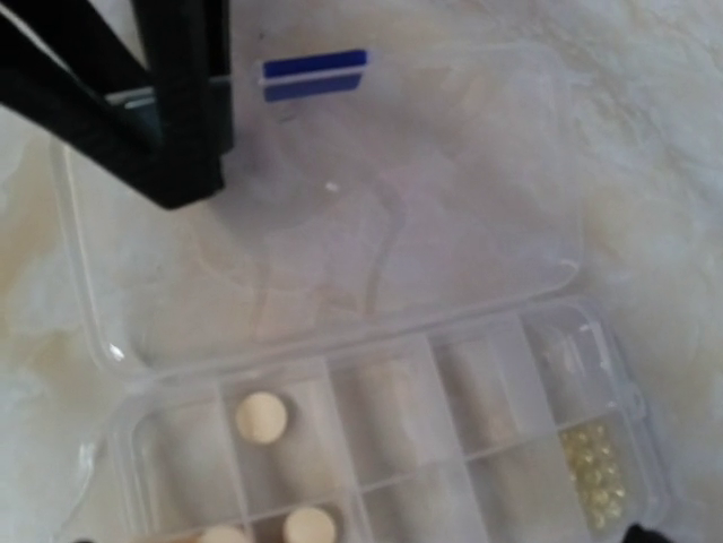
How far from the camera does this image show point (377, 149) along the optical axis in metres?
0.180

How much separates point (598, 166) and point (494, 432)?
10.3cm

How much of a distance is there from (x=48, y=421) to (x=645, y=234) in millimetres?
192

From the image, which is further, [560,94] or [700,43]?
[700,43]

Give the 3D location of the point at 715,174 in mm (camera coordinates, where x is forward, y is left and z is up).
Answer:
(205, -143, 39)

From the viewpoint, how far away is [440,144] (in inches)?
7.28

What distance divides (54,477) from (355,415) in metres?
0.077

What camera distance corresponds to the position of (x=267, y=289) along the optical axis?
0.511ft

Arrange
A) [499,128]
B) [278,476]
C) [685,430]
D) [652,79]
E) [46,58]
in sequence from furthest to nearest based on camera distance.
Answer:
[652,79] → [499,128] → [685,430] → [278,476] → [46,58]

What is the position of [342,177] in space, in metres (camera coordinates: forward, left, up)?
(0.174, 0.004, 0.029)

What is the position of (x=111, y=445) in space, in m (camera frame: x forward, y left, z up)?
(0.133, 0.060, -0.043)

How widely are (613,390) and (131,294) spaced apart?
141 mm

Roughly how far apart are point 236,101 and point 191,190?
0.209 ft

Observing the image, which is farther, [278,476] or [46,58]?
[278,476]

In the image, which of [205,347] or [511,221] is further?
[511,221]

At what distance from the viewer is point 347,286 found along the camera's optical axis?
16.0 centimetres

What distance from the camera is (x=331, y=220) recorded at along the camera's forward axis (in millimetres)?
167

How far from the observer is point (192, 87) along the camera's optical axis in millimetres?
106

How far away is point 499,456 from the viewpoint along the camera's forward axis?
0.489 feet

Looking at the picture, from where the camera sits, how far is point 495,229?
0.577 ft

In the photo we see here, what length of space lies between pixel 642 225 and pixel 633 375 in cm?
5.5

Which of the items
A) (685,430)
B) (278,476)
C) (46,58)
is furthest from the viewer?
(685,430)

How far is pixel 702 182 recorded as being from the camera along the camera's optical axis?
0.202m
